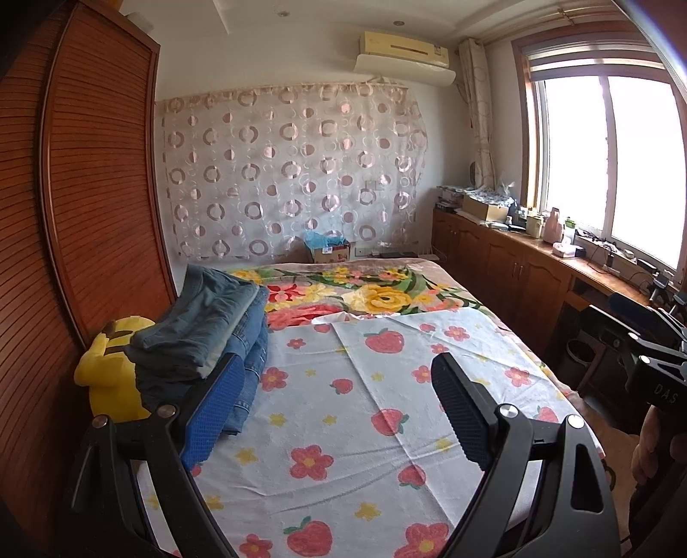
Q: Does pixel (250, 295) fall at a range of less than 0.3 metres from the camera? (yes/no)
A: no
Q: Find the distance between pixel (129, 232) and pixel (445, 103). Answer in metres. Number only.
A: 2.66
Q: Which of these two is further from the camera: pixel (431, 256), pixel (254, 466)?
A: pixel (431, 256)
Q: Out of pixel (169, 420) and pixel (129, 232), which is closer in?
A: pixel (169, 420)
